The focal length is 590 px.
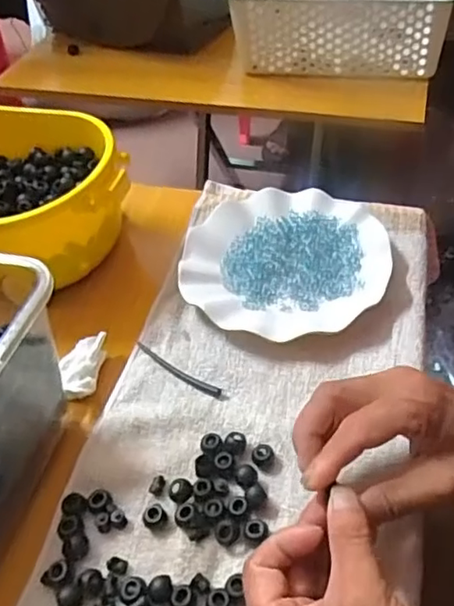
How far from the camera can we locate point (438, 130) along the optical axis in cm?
105.8

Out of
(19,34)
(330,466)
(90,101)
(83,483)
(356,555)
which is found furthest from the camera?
(19,34)

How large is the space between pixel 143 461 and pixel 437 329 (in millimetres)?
674

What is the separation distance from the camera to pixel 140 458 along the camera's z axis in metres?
0.44

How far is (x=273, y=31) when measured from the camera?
0.75 metres

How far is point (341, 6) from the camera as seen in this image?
0.70 meters

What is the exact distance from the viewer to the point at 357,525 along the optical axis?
1.015 feet

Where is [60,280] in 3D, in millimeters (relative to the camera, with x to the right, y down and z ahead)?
(-140, -22, 538)

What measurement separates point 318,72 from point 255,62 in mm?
88

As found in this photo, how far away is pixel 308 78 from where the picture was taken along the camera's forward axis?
797 millimetres

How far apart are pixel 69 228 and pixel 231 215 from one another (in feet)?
0.50

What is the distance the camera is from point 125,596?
1.210ft

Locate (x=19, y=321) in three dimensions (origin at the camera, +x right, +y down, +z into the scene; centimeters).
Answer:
(-11.2, 0.8, 34.9)

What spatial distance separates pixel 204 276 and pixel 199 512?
0.21m

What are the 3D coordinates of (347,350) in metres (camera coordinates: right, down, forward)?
(0.101, 0.037, 0.479)

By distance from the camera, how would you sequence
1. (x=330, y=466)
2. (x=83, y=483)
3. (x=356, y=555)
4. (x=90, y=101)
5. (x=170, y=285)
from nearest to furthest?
(x=356, y=555) < (x=330, y=466) < (x=83, y=483) < (x=170, y=285) < (x=90, y=101)

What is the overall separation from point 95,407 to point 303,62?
0.55 m

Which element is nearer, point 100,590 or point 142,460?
point 100,590

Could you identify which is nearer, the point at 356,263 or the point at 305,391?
the point at 305,391

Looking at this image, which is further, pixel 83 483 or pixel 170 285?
pixel 170 285

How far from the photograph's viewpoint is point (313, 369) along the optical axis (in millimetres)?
465

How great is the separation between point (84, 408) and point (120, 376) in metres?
0.04

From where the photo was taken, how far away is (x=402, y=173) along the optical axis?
107.0 cm
